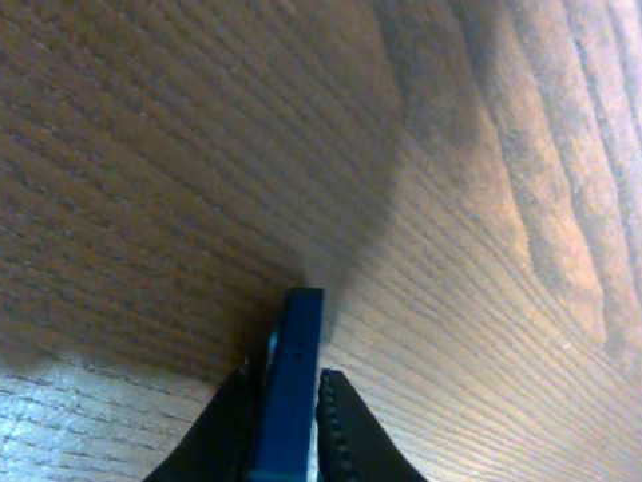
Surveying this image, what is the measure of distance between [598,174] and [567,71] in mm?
40

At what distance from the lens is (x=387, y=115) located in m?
0.087

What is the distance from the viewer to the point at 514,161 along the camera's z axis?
11.2 cm

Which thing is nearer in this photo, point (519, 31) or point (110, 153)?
point (110, 153)

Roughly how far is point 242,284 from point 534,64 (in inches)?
3.23

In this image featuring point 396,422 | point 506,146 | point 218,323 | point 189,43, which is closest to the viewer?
point 189,43

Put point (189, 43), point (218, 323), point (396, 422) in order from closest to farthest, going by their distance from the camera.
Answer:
point (189, 43), point (218, 323), point (396, 422)

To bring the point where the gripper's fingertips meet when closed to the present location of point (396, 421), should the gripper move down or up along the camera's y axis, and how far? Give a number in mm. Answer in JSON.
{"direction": "down", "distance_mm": 22}

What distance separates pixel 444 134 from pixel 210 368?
0.235 ft

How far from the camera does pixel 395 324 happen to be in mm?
116

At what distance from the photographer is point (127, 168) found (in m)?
0.067

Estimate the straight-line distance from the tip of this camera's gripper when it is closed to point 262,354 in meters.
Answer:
0.010

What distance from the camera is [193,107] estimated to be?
0.068m

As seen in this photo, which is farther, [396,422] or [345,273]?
[396,422]

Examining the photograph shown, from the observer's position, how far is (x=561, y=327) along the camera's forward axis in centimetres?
16.4

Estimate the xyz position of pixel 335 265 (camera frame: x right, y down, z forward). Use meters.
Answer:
(0.003, 0.005, 0.097)

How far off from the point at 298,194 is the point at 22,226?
0.047m

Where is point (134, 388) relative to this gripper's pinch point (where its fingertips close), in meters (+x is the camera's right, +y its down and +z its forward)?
(-0.030, -0.004, -0.011)

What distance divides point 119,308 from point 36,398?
0.022 metres

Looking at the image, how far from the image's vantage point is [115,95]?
6.2 cm

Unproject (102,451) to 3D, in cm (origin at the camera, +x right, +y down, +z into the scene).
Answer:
(-4.5, 4.4, 8.6)

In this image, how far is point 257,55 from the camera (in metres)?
0.070

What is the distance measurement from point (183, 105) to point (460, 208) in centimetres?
7.1

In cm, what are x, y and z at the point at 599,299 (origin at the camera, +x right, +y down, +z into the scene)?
(10.4, 2.2, 16.9)

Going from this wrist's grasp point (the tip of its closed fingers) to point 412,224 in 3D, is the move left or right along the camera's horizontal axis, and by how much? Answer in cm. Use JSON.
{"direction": "right", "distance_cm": 2.9}

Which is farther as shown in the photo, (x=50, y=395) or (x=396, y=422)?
(x=396, y=422)

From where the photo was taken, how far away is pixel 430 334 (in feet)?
0.411
